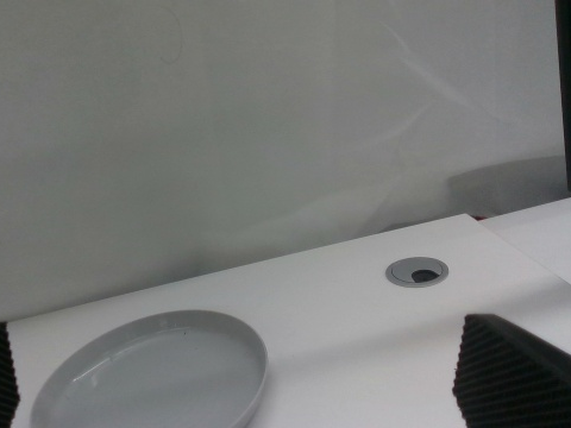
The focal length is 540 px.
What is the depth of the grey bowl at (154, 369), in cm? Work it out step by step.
Real size: about 18.1 cm
Opposite edges: (57, 369), (265, 369)
Apparent size = 265 - 57 = 208 px
Depth = focal length * real size / apparent size = 540 * 18.1 / 208 = 47.0 cm
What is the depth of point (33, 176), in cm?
57.2
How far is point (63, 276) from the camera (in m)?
0.615
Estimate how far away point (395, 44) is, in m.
0.592
